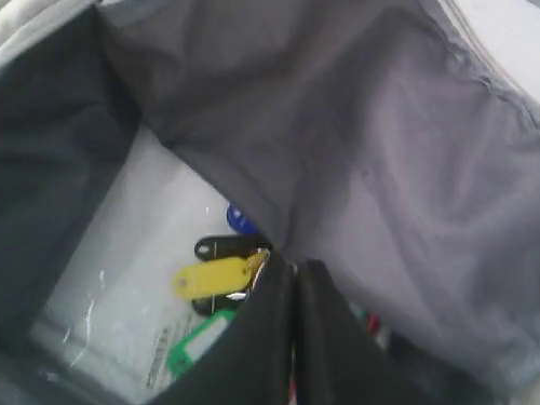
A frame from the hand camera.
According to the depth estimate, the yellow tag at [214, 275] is 332 mm from the camera.
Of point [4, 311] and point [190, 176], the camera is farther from point [190, 176].
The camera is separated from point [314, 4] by 321 mm.
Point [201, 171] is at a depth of 360 mm.
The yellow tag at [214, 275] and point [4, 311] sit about 111 mm from each other.
